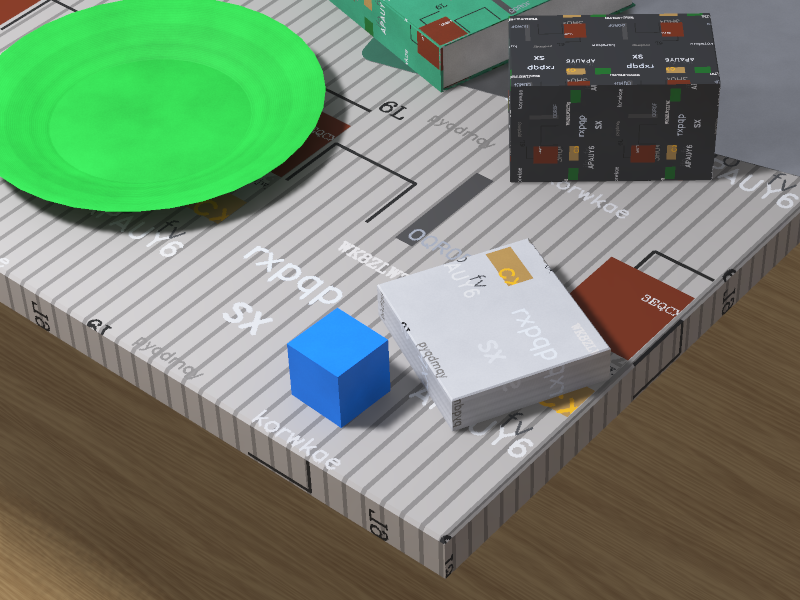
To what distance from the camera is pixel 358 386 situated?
1.075 meters

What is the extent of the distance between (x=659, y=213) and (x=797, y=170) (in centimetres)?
9.0

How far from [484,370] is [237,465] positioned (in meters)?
0.949

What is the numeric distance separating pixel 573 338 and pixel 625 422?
944 mm

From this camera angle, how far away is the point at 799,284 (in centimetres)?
216.0

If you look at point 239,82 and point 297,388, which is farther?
point 239,82

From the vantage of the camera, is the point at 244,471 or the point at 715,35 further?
the point at 244,471

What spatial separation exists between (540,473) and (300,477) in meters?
0.123

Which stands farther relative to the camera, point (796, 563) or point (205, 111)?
point (796, 563)

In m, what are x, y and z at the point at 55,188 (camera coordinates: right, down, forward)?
(-0.197, -0.064, 1.208)

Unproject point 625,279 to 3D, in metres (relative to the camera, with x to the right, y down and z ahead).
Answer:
(0.123, -0.011, 1.159)

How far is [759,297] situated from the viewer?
7.045ft

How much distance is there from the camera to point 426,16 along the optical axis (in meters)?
1.290

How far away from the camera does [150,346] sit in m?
1.131

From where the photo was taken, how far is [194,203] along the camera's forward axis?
1.219 metres

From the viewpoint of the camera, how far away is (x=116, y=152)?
49.19 inches

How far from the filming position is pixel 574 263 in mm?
1170
